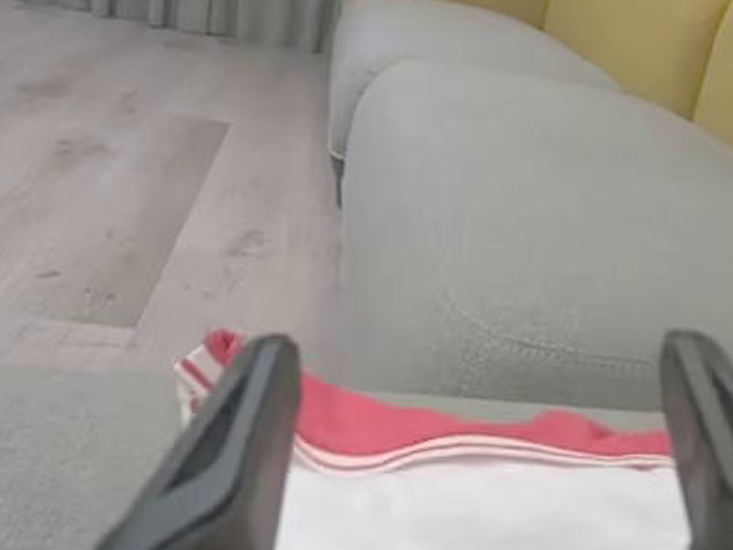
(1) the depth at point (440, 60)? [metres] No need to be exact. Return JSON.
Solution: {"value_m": 1.66}
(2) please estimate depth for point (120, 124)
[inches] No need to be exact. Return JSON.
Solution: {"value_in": 86}
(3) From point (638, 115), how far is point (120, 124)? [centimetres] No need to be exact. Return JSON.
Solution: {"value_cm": 128}
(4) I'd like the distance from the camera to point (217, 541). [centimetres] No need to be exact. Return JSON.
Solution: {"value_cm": 8}
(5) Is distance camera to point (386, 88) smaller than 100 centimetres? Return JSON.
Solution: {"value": false}
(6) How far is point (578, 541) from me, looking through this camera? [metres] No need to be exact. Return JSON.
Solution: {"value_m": 0.27}
